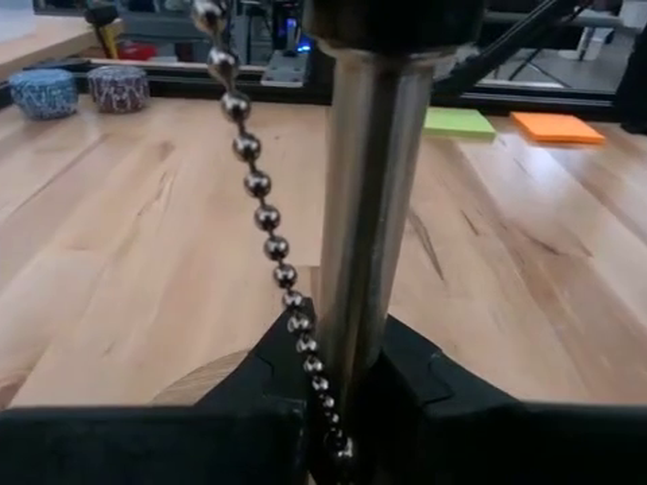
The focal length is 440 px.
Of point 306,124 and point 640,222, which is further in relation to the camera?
point 306,124

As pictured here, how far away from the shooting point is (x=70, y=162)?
32.8 cm

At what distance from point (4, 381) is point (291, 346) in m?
0.168

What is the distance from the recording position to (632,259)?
286mm

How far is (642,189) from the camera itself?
1.200 feet

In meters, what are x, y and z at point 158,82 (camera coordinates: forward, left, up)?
(0.459, 0.179, 0.172)

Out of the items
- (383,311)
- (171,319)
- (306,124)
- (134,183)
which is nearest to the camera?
(383,311)

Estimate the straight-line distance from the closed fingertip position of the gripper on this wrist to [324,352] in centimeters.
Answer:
3.8

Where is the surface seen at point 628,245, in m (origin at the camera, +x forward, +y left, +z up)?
(0.298, -0.200, -0.002)

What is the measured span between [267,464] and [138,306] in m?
0.204

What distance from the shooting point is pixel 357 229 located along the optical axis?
6.1cm

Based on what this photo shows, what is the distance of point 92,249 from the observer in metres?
0.248

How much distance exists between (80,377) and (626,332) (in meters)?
0.266

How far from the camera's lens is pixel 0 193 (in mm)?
286

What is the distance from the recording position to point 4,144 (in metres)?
0.341

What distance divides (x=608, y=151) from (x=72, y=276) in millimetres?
460

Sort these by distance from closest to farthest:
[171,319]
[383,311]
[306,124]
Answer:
[383,311], [171,319], [306,124]

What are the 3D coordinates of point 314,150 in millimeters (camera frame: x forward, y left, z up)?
(382, 9, 81)

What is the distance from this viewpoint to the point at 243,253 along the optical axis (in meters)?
0.260

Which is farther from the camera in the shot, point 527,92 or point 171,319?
point 527,92

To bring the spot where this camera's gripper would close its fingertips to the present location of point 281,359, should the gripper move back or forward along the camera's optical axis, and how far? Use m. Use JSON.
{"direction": "back", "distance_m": 0.039}

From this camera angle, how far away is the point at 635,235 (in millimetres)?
309

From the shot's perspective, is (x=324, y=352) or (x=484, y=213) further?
(x=484, y=213)

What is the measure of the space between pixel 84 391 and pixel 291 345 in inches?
5.65

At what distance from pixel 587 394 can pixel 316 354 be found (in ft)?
0.588

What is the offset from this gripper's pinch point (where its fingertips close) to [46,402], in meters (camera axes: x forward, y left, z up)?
(0.059, 0.116, -0.045)

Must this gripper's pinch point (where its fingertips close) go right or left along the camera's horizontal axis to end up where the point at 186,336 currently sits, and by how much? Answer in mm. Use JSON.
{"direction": "left", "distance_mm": 69}
